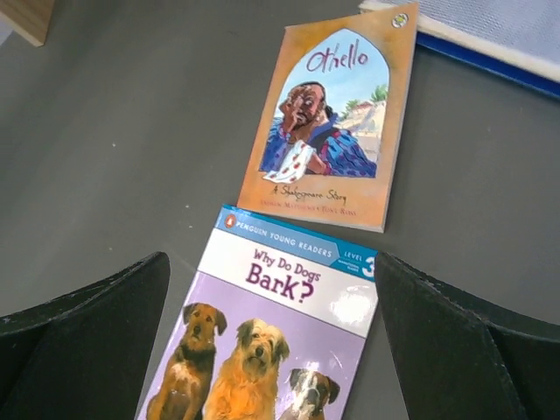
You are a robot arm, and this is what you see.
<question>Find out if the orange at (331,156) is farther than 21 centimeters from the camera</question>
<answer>I can't find the orange in this picture.</answer>
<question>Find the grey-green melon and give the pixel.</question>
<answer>There isn't a grey-green melon in this view.</answer>
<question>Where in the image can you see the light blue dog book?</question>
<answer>(262,350)</answer>
